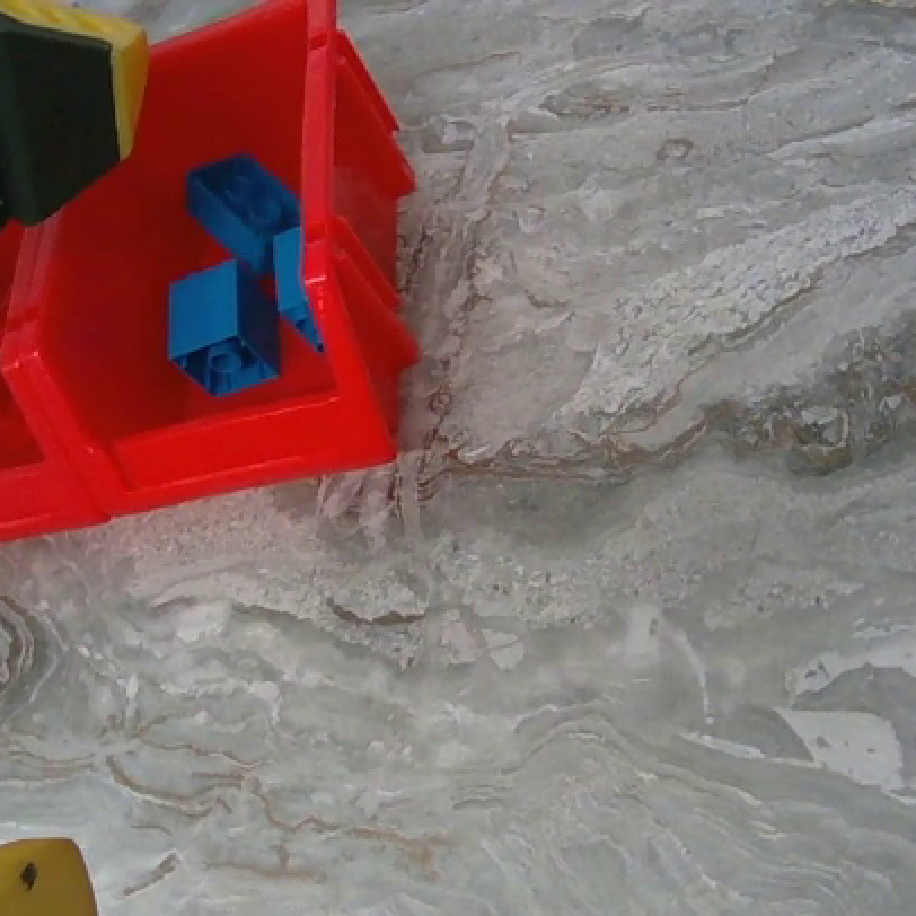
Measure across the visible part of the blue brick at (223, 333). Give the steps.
Actual size: about 4.9 cm
Opposite edges: (203, 272), (242, 390)
Size in pixels = sqrt((242 - 203)^2 + (390 - 272)^2) = 124 px
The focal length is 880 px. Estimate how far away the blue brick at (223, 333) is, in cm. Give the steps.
Depth = focal length * actual size / size in pixels = 880 * 4.9 / 124 = 34.8 cm
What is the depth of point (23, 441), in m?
0.383
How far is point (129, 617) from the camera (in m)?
0.351
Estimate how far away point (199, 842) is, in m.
0.306
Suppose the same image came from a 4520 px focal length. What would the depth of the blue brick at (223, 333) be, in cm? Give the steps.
Depth = focal length * actual size / size in pixels = 4520 * 4.9 / 124 = 178.6 cm
